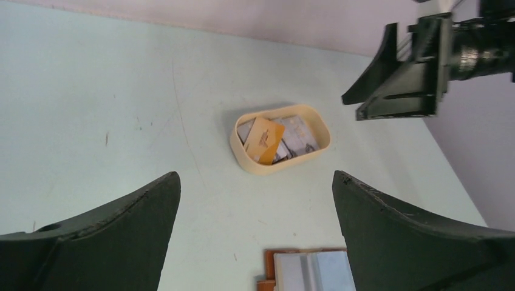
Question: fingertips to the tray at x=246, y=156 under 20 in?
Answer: Yes

